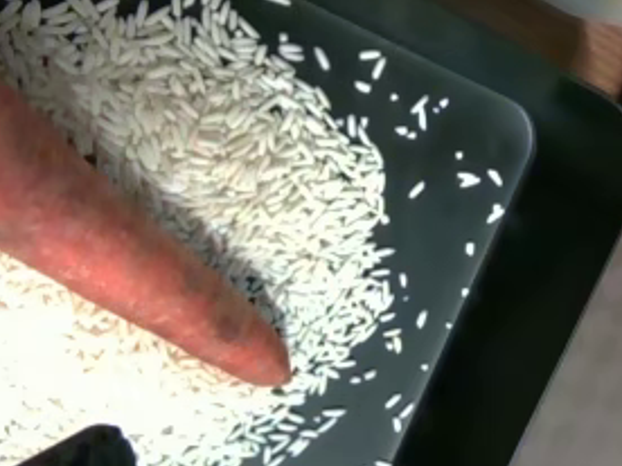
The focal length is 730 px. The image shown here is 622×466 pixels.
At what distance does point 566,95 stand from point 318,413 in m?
0.12

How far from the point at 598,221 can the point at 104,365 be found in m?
0.14

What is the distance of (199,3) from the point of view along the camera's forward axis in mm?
181

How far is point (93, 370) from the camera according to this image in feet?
0.66

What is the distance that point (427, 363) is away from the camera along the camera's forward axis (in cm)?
23.6

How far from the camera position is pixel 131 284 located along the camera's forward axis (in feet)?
0.58

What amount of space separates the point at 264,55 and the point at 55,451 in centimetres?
12.0

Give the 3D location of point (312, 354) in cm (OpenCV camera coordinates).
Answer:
(0.1, 3.6, 22.1)

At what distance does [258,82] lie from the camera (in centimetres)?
19.0

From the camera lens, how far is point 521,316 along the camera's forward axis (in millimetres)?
218

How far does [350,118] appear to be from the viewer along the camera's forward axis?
0.20 metres

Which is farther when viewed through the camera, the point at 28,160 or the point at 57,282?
the point at 57,282

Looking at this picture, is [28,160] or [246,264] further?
[246,264]

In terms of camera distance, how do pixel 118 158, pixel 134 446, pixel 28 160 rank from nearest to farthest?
pixel 28 160
pixel 118 158
pixel 134 446

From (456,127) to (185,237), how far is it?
0.08m

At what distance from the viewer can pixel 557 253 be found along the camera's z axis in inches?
8.29

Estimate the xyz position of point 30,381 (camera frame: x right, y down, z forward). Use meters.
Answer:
(-0.066, 0.036, 0.199)

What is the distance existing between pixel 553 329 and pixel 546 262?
20 millimetres

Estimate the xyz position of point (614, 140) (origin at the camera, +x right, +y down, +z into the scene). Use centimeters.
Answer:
(8.3, -2.5, 18.9)

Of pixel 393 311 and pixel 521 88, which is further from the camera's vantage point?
pixel 393 311

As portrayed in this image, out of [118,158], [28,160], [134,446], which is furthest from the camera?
[134,446]

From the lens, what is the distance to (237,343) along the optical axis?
0.19m

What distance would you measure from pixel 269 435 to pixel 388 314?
50 mm
